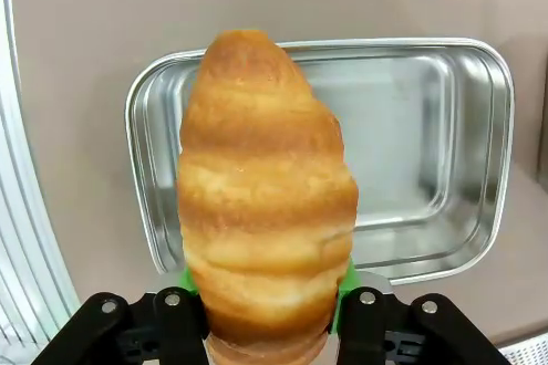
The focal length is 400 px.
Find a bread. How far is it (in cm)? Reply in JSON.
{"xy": [265, 193], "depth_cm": 9.7}
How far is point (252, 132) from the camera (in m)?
0.099
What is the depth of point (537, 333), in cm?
28.6
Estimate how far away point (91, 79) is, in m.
0.223
